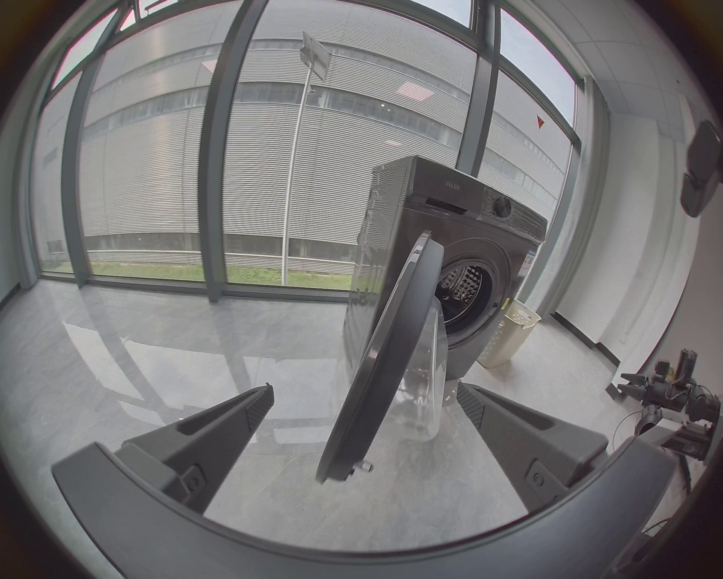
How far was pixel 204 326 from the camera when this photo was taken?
0.862m

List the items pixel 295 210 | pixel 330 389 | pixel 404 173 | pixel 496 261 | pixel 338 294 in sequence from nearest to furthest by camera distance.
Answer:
pixel 404 173 < pixel 496 261 < pixel 330 389 < pixel 295 210 < pixel 338 294

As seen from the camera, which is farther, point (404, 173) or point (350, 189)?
point (350, 189)

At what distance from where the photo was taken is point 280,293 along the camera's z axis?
121.2 centimetres

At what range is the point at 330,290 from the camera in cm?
135.9

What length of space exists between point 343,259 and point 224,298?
0.824 m

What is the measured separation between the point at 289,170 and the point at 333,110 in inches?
16.34

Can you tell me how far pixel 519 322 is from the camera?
3.522 ft

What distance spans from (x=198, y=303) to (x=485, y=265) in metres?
1.480

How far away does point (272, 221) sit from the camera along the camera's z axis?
105.6 cm

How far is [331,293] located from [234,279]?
669mm

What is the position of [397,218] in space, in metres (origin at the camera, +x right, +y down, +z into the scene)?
(0.086, -0.166, 0.438)

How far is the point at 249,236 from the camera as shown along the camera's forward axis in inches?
41.83

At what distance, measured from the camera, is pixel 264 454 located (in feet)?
1.514

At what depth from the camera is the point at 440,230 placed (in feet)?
1.515

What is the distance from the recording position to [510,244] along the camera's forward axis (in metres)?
0.525

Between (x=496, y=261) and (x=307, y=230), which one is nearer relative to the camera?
(x=496, y=261)

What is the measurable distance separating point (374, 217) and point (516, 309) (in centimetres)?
117.9

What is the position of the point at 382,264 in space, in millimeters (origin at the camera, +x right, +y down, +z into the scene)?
(58, -67, 517)

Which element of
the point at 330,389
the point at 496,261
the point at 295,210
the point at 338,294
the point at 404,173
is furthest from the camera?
the point at 338,294

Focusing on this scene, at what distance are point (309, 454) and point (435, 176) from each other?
2.832 feet

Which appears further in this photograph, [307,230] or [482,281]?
[307,230]

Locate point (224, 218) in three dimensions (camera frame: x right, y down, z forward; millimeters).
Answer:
(-803, -419, 969)
